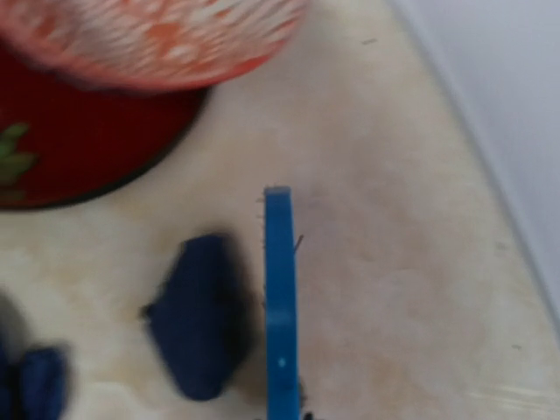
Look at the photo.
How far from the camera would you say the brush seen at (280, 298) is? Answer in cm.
Maybe 11.0 centimetres.
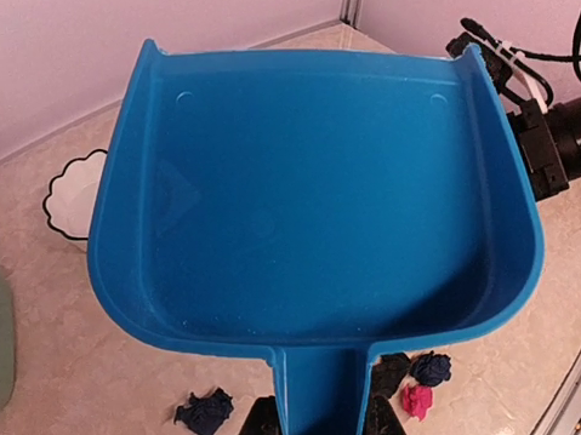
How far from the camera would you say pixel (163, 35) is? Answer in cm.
Maybe 64.1 centimetres.
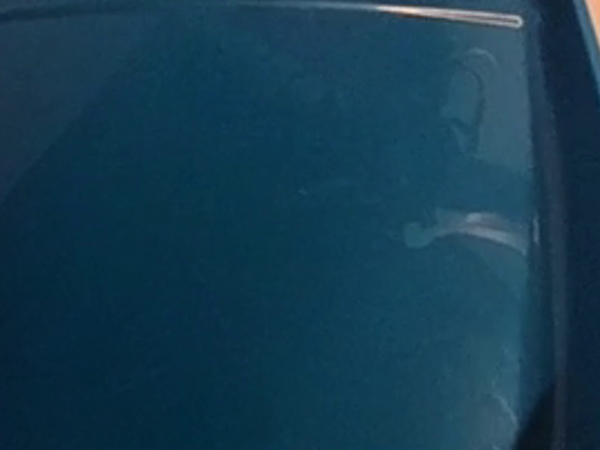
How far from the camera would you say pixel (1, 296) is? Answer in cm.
Maybe 11.5 centimetres.
